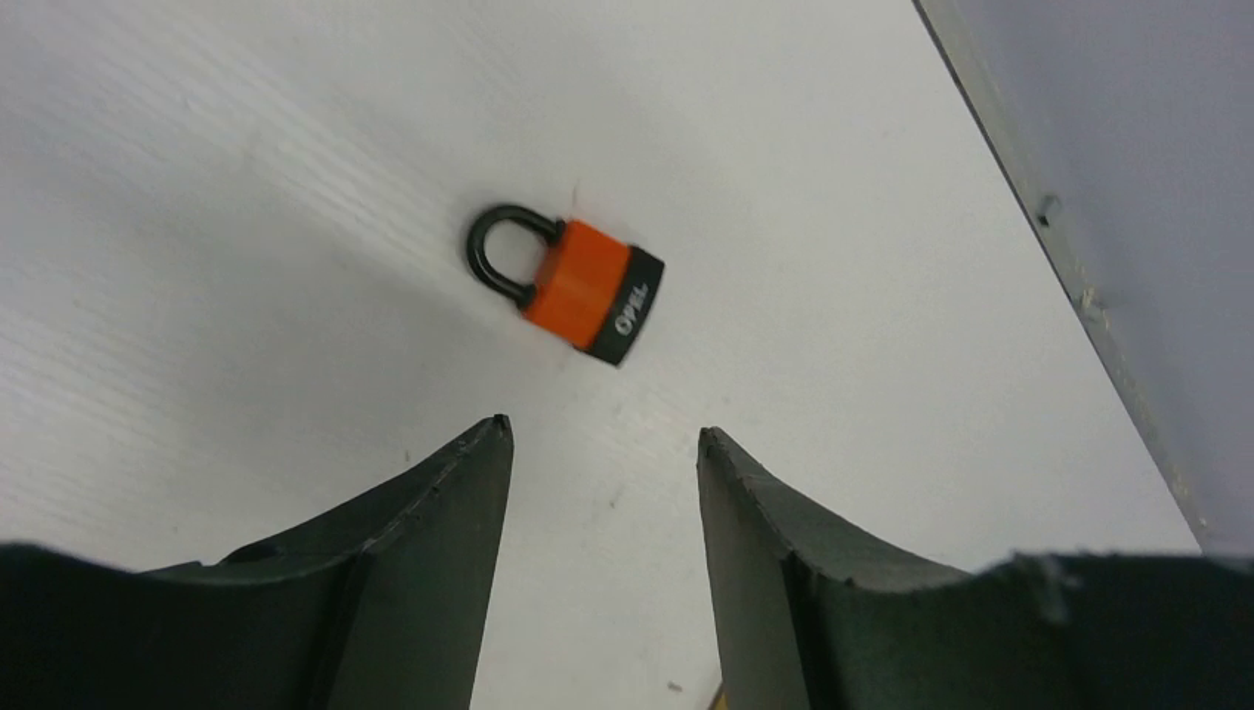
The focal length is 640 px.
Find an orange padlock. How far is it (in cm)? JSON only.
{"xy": [589, 296], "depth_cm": 23.4}
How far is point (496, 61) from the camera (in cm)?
22.0
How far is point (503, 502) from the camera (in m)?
0.14
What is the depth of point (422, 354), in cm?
23.0
